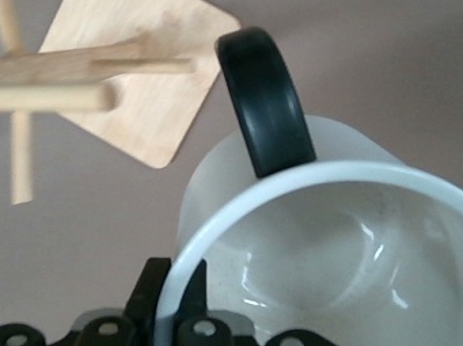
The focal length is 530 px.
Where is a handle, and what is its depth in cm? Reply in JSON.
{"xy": [262, 91], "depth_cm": 13.3}
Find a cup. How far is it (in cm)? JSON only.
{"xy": [323, 236], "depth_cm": 20.9}
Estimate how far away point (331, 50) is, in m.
0.477
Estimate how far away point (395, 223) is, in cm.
19.6
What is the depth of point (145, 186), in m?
0.520
